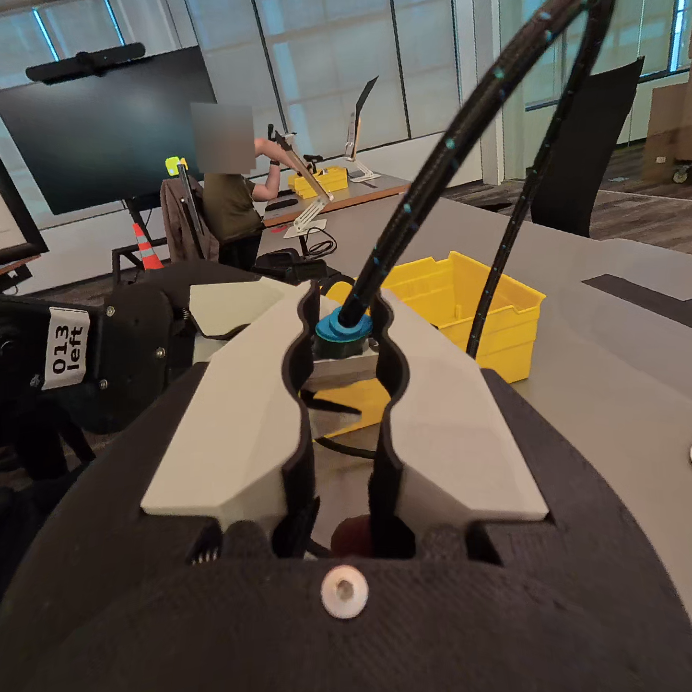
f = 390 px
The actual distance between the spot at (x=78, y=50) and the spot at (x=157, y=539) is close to 5709 mm.
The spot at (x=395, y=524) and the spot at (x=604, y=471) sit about 177 mm from each other.
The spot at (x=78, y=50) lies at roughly 3897 mm from the camera.
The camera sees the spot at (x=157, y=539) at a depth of 60 mm.
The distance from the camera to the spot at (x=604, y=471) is 321 mm.
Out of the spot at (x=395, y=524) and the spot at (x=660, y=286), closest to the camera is the spot at (x=395, y=524).
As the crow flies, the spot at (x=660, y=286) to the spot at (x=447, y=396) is 644 mm.
